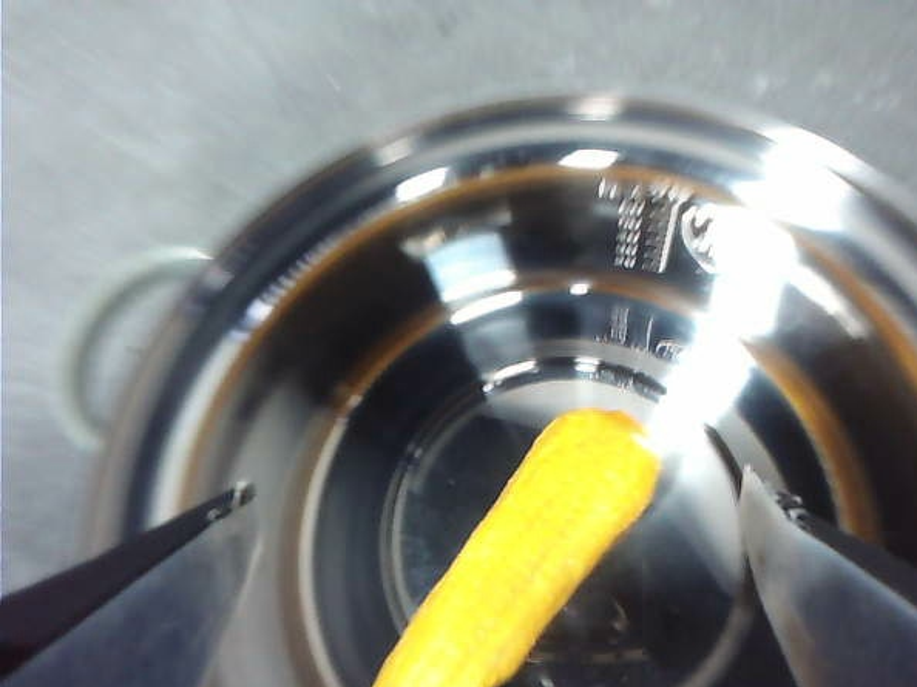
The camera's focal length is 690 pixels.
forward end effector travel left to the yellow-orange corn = 5 centimeters.
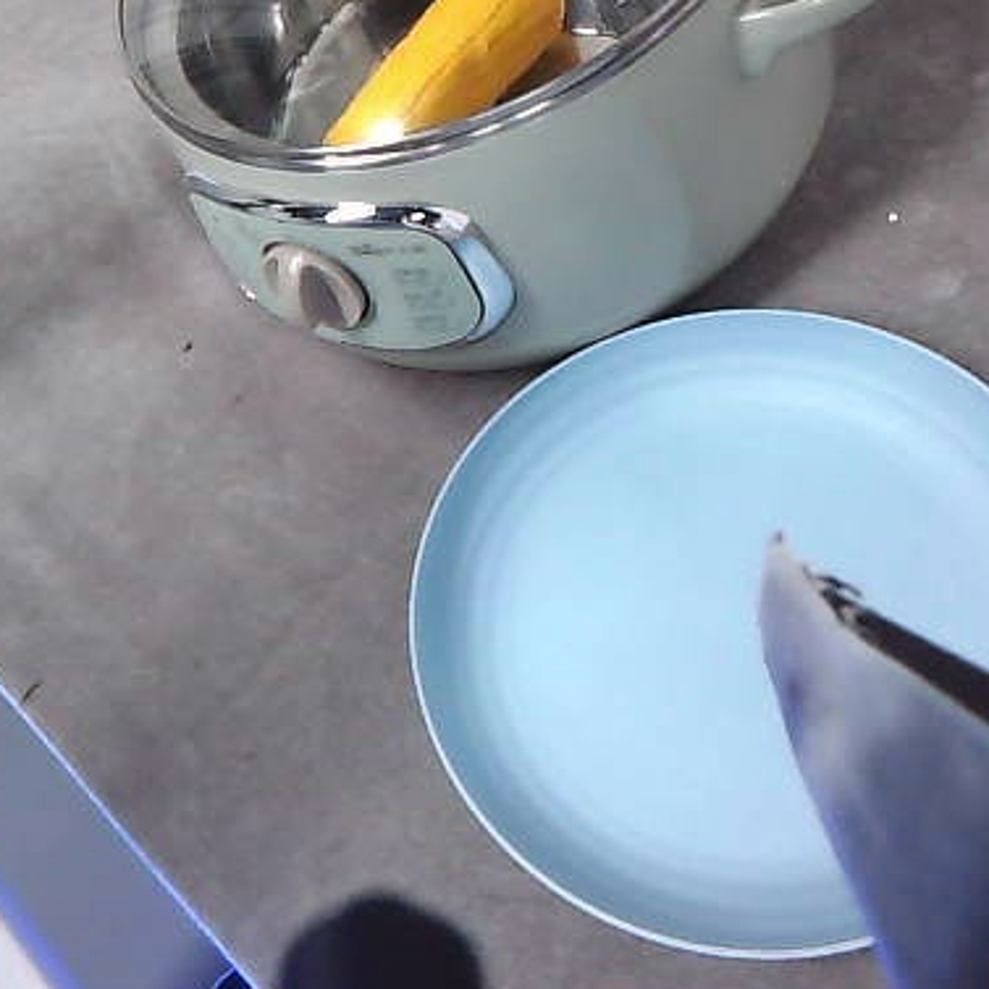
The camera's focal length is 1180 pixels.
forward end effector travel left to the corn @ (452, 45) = 34 centimeters.
